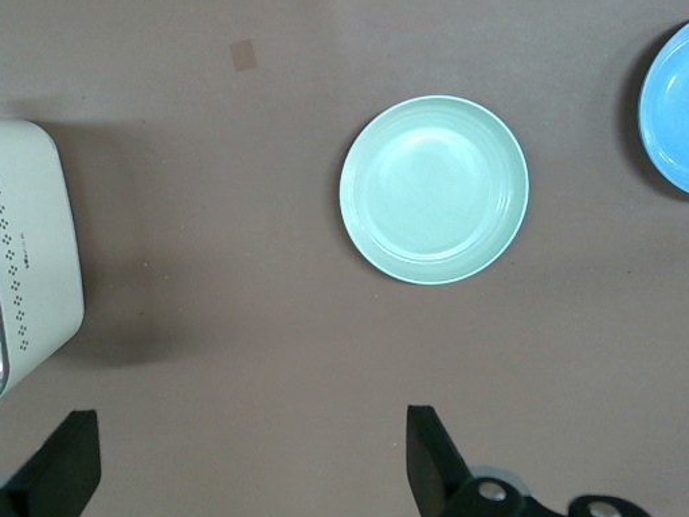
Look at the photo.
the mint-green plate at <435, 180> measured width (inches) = 7.9
